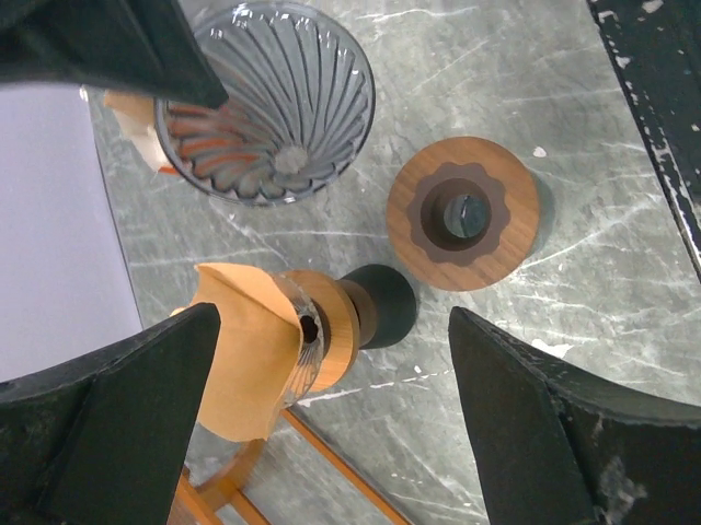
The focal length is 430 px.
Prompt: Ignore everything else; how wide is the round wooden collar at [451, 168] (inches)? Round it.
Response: 4in.

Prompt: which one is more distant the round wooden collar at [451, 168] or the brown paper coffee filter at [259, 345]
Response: The brown paper coffee filter.

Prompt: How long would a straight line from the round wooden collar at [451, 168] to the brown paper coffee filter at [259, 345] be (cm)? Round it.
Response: 19cm.

